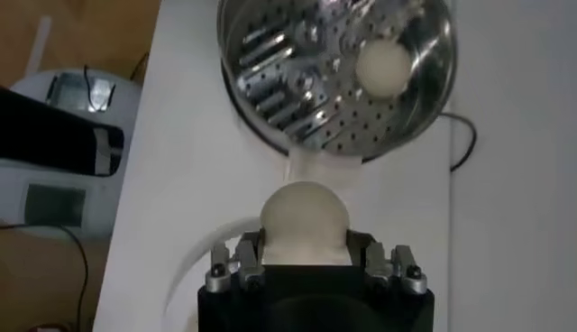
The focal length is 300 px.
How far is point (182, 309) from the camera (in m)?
0.455
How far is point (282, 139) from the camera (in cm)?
36.1
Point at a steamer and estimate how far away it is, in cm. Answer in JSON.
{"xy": [270, 81], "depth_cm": 39.5}
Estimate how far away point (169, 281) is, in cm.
47.4
